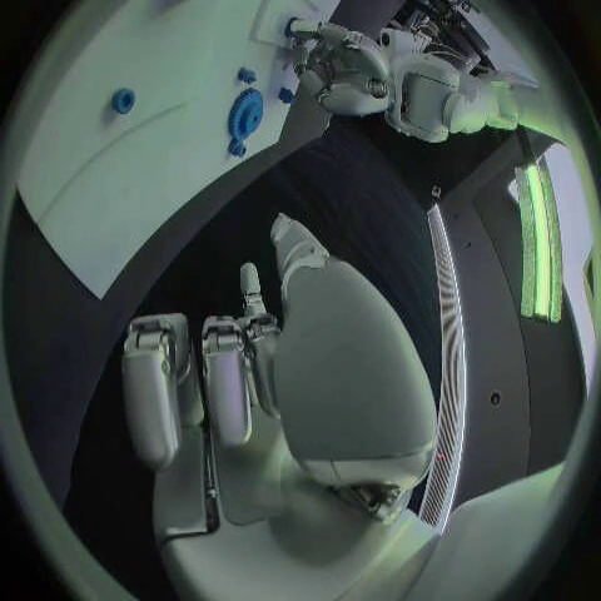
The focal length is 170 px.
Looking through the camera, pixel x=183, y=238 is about 24.2 cm away.
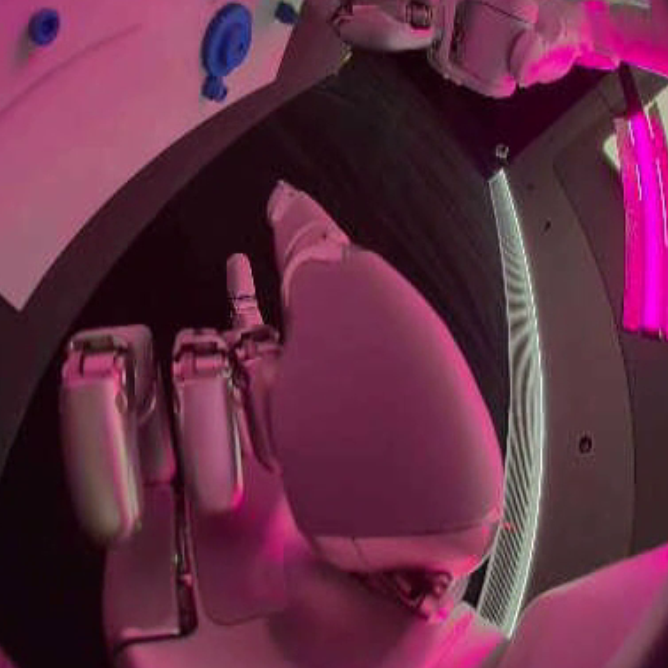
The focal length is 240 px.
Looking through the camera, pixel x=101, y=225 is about 14.6 cm away.
